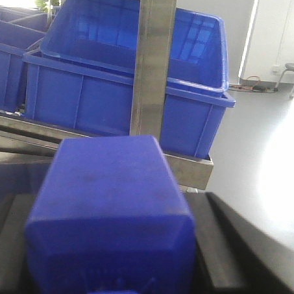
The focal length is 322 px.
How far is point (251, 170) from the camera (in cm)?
208.3
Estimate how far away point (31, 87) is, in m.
0.720
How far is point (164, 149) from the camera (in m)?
0.722
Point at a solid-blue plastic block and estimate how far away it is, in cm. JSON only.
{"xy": [110, 176], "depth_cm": 9.0}
